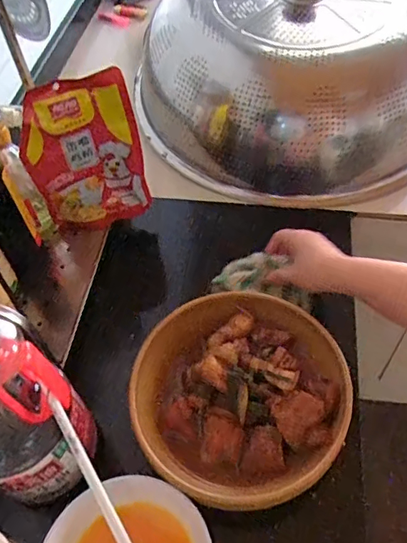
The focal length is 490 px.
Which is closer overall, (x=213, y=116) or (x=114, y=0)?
(x=213, y=116)

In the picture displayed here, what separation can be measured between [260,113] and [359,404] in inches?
38.82

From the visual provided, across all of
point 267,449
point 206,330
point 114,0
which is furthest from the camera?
point 114,0

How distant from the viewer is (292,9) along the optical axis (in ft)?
2.360

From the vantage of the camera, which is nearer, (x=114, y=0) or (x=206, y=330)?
(x=206, y=330)

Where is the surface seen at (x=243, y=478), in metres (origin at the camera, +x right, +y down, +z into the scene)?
(0.040, 0.202, 0.473)

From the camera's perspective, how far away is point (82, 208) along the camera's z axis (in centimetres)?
67.7

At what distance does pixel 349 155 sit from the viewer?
69.7 cm

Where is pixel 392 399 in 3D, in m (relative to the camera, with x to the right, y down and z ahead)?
(0.524, 0.356, 1.328)

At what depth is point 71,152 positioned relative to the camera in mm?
614

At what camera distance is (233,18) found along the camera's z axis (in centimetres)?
72.7

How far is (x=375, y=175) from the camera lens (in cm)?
73.6

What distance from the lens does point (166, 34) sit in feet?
2.571

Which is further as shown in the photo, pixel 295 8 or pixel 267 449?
pixel 295 8

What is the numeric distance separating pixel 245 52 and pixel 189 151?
17.2 centimetres

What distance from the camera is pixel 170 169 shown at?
0.799 metres

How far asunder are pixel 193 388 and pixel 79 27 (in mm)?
989

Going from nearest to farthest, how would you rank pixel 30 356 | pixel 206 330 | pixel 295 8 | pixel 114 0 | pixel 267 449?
1. pixel 30 356
2. pixel 267 449
3. pixel 206 330
4. pixel 295 8
5. pixel 114 0

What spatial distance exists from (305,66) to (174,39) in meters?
0.219

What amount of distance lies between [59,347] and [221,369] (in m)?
0.252

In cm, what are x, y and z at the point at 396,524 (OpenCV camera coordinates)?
(52.2, 68.5, 129.6)

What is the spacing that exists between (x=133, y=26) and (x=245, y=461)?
996 millimetres

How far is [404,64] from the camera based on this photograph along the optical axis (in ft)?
2.392
